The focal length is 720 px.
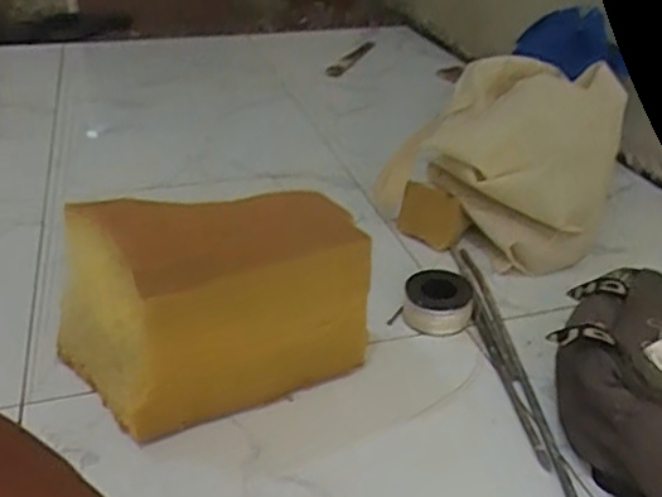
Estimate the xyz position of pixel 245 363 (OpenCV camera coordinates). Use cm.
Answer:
(-8.3, 11.3, 71.1)

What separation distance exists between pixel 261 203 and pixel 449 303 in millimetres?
260

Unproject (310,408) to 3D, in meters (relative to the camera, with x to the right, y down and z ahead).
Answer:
(-0.021, 0.164, 0.745)

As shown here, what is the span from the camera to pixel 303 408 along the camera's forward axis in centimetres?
74.8

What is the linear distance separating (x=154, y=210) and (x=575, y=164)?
0.548 metres

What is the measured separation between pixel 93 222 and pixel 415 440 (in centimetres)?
37.8

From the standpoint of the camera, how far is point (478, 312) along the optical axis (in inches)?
33.63

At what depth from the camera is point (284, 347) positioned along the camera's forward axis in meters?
0.725

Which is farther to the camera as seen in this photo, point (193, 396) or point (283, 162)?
point (283, 162)

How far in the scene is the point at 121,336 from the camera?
696 millimetres

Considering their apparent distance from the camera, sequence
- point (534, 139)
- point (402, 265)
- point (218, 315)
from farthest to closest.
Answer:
point (402, 265)
point (534, 139)
point (218, 315)

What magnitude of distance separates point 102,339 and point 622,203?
0.802 metres

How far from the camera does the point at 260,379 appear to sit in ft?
2.399

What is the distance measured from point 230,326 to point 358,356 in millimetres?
172

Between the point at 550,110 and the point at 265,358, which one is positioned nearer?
the point at 265,358

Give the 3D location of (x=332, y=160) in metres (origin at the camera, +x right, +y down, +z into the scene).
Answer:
(0.003, -0.155, 1.278)

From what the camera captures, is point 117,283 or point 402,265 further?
point 402,265

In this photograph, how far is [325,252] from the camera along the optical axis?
69.4 cm

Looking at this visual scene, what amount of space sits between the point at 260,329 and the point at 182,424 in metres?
0.124

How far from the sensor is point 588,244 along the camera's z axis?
977mm

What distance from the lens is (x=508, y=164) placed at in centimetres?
94.8

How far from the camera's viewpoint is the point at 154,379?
2.202ft

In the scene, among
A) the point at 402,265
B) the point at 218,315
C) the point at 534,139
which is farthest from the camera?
the point at 402,265
